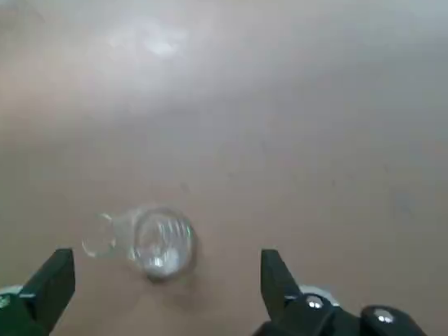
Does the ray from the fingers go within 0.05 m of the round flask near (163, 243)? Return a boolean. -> False
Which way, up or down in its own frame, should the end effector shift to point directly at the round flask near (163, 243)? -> Down
